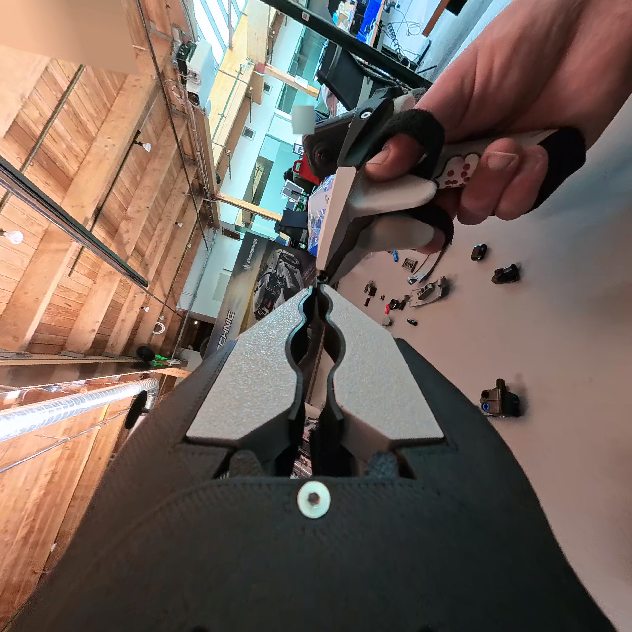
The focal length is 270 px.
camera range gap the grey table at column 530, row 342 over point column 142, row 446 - 0.122 m.
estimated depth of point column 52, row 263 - 2.951 m.
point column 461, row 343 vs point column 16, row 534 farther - Point column 16, row 534.
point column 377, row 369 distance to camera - 0.082 m.
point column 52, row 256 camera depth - 2.961 m.
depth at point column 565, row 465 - 0.147 m.
